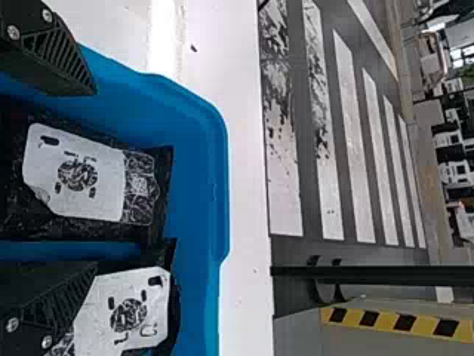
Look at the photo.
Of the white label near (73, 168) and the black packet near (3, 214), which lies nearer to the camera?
The black packet
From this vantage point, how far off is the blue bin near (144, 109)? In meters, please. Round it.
Approximately 0.23 m
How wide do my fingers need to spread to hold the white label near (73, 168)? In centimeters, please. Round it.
Approximately 7 cm
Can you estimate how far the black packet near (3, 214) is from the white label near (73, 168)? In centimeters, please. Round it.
Approximately 5 cm
